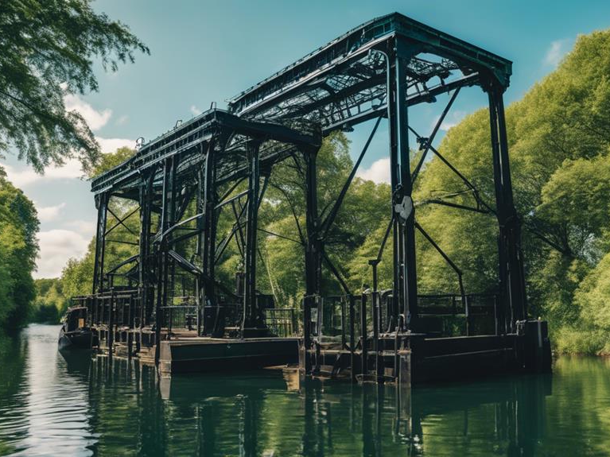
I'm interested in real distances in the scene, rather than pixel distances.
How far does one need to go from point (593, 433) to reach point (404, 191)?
832cm

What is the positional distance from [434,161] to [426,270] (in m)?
10.2

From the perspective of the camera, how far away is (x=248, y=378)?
1892 centimetres

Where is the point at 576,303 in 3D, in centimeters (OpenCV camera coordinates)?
(1292, 356, 2756)

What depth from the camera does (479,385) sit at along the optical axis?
16129 mm

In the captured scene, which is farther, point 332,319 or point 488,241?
point 488,241

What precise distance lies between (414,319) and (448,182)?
2085cm

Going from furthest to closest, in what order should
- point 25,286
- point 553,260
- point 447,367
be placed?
point 25,286 > point 553,260 > point 447,367

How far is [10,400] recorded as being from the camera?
14.7m

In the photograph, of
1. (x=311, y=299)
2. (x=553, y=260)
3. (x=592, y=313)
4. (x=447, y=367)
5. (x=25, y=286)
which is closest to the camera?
(x=447, y=367)

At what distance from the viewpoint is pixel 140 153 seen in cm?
3056

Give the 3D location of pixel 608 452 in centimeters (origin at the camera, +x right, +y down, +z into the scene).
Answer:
(443, 327, 844)

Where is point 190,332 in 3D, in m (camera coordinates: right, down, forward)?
(-5.36, 4.88, 27.39)

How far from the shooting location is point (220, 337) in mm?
22883

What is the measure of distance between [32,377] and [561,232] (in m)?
26.6

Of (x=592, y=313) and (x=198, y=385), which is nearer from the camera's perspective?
(x=198, y=385)

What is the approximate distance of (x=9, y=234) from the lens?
37.0 meters

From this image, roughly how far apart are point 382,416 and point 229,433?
3.21m

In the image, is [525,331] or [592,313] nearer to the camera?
[525,331]

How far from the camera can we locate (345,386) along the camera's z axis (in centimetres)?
1628

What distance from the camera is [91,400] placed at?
581 inches

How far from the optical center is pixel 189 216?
148 feet

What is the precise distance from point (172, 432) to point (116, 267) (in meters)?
23.2
